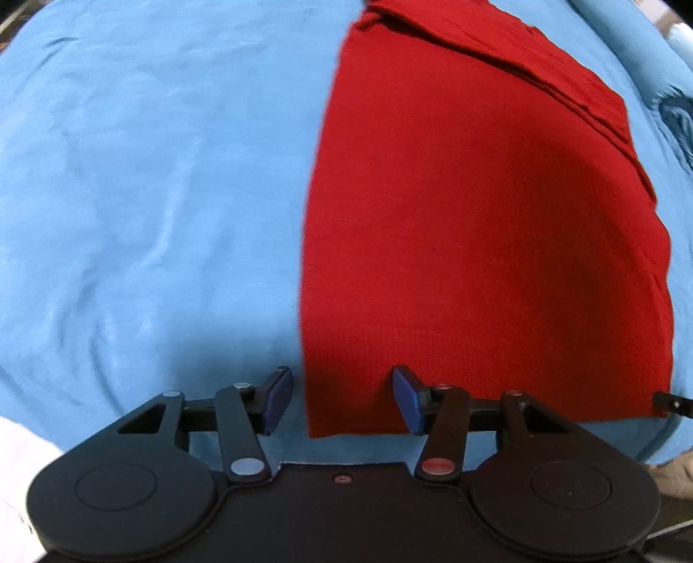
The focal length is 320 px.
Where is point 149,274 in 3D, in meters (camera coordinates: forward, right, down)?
(0.158, -0.110, -0.017)

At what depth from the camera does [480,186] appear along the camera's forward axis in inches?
7.95

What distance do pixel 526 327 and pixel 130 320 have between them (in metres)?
0.241

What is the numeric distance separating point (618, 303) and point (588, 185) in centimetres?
11.0

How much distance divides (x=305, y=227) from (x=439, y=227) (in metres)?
0.082

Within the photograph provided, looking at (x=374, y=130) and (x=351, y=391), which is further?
(x=374, y=130)

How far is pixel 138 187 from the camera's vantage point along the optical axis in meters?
0.167

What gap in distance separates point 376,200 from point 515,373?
13.9 cm

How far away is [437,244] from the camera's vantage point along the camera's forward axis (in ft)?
0.619

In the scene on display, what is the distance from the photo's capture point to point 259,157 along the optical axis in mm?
185

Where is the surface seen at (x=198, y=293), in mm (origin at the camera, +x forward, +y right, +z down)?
(162, -79, -6)

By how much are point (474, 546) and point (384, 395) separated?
0.415 ft

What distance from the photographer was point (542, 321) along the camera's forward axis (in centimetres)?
19.0

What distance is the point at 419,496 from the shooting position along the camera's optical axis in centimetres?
5.4

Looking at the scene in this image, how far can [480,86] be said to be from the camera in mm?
225

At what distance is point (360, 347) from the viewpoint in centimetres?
16.9

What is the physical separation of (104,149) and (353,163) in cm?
18.4

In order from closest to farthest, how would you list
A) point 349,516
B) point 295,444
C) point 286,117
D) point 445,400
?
point 349,516, point 445,400, point 295,444, point 286,117

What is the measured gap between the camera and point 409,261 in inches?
7.23

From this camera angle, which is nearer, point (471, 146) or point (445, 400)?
point (445, 400)

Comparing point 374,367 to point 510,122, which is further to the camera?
point 510,122

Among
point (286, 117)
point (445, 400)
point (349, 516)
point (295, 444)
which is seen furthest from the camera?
point (286, 117)

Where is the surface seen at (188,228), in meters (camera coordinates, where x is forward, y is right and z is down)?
(0.169, -0.091, -0.044)
